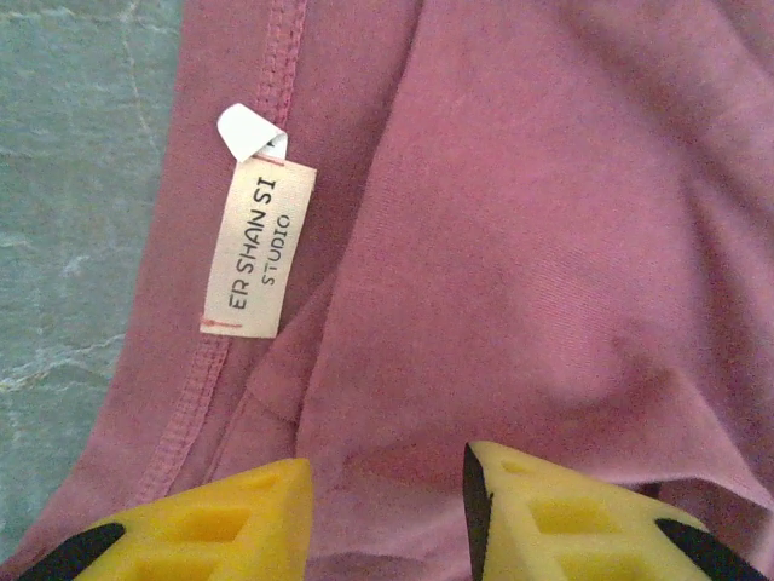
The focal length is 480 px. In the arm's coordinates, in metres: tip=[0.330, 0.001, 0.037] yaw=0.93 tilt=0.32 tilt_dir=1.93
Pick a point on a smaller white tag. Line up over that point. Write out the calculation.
Smaller white tag: pixel (248, 136)
Where the gripper would land: (376, 433)
Error right in the image ≈ -0.024 m
Error up in the image ≈ 0.066 m
Image right, in the arm's axes = (cos(yaw), sin(yaw)) = (cos(0.93), sin(0.93)) = (0.598, 0.802)
Image up, in the arm's axes = (-sin(yaw), cos(yaw)) = (-0.802, 0.598)
Move = error right · image right + error up · image up = -0.024 · (0.598, 0.802) + 0.066 · (-0.802, 0.598) = (-0.067, 0.020) m
Goal = tip + move = (0.330, 0.001) + (-0.067, 0.020) = (0.263, 0.021) m
Distance to move = √((-0.067)² + 0.020²) = 0.070 m
Lined up to begin with (within 0.02 m)? 0.070 ≥ 0.02, so no
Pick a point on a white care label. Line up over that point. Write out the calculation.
White care label: pixel (270, 190)
Where the gripper would land: (376, 433)
Error right in the image ≈ -0.021 m
Error up in the image ≈ 0.054 m
Image right, in the arm's axes = (cos(yaw), sin(yaw)) = (cos(0.93), sin(0.93)) = (0.598, 0.802)
Image up, in the arm's axes = (-sin(yaw), cos(yaw)) = (-0.802, 0.598)
Move = error right · image right + error up · image up = -0.021 · (0.598, 0.802) + 0.054 · (-0.802, 0.598) = (-0.056, 0.015) m
Goal = tip + move = (0.330, 0.001) + (-0.056, 0.015) = (0.274, 0.016) m
Distance to move = √((-0.056)² + 0.015²) = 0.058 m
Lined up to begin with (within 0.02 m)? 0.058 ≥ 0.02, so no
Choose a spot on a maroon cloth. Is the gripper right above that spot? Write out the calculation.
Maroon cloth: pixel (533, 269)
Where the gripper would land: (376, 433)
Error right in the image ≈ 0.037 m
Error up in the image ≈ 0.035 m
Image right, in the arm's axes = (cos(yaw), sin(yaw)) = (cos(0.93), sin(0.93)) = (0.598, 0.802)
Image up, in the arm's axes = (-sin(yaw), cos(yaw)) = (-0.802, 0.598)
Move = error right · image right + error up · image up = 0.037 · (0.598, 0.802) + 0.035 · (-0.802, 0.598) = (-0.006, 0.051) m
Goal = tip + move = (0.330, 0.001) + (-0.006, 0.051) = (0.324, 0.052) m
Distance to move = √((-0.006)² + 0.051²) = 0.051 m
Lined up (within 0.02 m)? 0.051 ≥ 0.02, so no
